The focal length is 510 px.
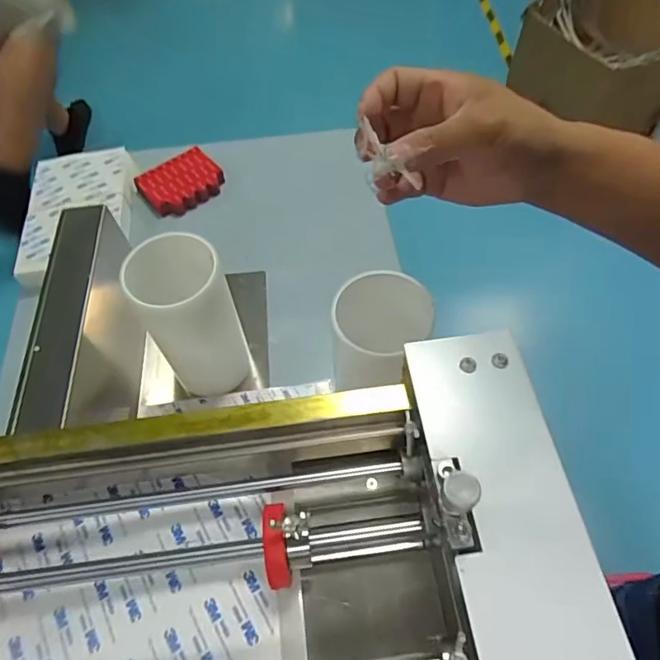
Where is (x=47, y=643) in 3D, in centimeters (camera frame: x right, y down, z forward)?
(-16.9, 18.8, 30.6)

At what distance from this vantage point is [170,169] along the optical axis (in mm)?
746

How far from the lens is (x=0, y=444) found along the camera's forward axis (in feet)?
1.033

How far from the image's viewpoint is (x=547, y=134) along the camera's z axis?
0.307m

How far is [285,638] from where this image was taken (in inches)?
11.97

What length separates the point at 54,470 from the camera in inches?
12.74

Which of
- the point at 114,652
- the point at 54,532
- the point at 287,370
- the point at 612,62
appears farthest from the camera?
the point at 612,62

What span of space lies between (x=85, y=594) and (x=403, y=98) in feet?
1.225

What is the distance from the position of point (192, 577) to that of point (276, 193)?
52.6 centimetres

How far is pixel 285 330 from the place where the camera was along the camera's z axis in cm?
68.5

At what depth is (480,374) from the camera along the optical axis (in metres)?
0.314

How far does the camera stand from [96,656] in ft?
0.985

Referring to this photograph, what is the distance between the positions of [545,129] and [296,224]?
0.433m

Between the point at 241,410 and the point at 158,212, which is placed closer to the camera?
the point at 241,410

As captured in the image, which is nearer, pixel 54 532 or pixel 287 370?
pixel 54 532

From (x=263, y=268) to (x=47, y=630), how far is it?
0.462m

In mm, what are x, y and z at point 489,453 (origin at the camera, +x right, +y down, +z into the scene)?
(91, 70, 289)

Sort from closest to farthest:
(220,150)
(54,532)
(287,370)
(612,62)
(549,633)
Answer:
(549,633) → (54,532) → (287,370) → (220,150) → (612,62)

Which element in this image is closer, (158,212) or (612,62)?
(158,212)

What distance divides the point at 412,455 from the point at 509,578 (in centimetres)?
9.0

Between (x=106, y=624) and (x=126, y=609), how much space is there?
1.4 cm

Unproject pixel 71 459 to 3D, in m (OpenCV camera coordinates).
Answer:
(-0.162, 0.081, 0.319)

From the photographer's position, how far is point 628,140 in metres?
0.326
